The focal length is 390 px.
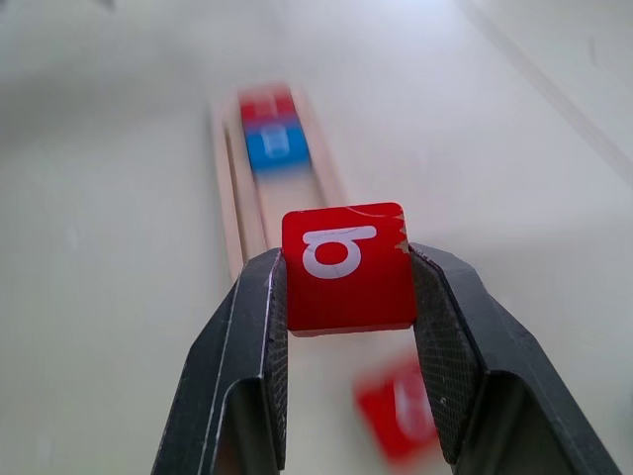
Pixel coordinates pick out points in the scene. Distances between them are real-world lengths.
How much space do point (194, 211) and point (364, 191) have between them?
0.08 m

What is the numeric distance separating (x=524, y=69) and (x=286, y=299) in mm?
227

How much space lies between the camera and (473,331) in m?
0.06

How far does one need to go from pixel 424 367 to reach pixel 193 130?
187 mm

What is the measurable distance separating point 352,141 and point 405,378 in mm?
127

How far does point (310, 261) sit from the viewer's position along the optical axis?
0.10m

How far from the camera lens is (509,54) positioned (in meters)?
0.24

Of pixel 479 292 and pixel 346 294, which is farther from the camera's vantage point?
pixel 346 294

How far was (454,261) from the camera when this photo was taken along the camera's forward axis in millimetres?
82

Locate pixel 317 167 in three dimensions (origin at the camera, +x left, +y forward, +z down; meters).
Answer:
(-0.003, 0.201, -0.036)

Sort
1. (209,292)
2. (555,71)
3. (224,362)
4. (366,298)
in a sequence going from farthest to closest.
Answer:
(555,71), (209,292), (366,298), (224,362)

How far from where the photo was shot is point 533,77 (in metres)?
0.23

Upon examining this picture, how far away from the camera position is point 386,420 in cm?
12.8

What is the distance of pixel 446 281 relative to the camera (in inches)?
2.90

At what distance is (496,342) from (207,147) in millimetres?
185

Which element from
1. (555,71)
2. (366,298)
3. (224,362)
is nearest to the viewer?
(224,362)

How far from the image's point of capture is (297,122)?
217 mm

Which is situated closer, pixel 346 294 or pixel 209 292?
pixel 346 294

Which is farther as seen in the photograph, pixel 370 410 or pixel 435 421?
pixel 370 410

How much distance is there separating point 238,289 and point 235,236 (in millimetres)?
104

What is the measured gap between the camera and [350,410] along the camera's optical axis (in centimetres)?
12.9

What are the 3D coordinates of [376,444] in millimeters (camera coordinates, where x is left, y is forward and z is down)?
(-21, 125, 67)

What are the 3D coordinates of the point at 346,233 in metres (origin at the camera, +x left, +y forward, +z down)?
(-0.009, 0.104, -0.001)
